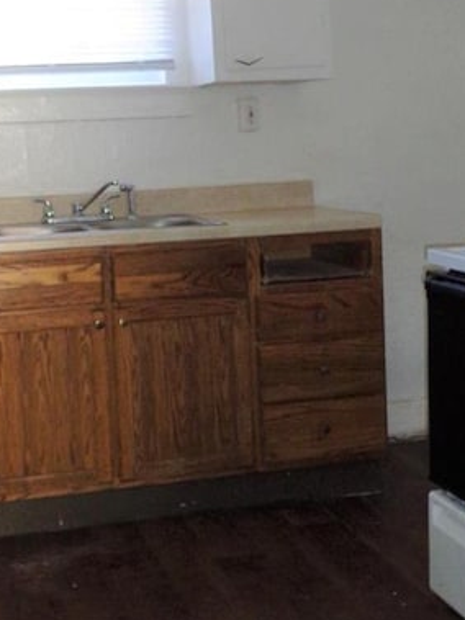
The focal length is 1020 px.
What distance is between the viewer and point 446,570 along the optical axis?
255cm

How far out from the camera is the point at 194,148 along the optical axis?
3611mm

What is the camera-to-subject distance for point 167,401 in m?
3.12

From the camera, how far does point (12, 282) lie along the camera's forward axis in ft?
9.61

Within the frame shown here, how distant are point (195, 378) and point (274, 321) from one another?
0.30m

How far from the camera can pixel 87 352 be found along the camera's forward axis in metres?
3.02

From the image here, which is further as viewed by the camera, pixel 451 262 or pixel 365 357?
pixel 365 357

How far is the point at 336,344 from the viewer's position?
327 cm

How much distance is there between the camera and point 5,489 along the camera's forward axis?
2.99m

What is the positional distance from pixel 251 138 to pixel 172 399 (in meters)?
1.08

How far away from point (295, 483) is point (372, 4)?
5.80 ft

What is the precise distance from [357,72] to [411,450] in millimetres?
1408

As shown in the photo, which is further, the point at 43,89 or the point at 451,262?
the point at 43,89

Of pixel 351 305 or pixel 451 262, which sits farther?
pixel 351 305

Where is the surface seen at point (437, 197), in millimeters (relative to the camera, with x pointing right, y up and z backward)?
(780, 435, -3959)

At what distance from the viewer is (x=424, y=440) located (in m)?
3.99

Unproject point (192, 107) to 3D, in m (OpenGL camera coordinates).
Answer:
(-0.14, 0.72, -3.58)

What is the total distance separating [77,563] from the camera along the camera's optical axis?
9.52 ft

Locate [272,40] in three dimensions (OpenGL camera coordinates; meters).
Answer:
(0.13, 0.90, -3.35)

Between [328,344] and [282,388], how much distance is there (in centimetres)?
20

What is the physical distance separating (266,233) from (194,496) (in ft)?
2.81
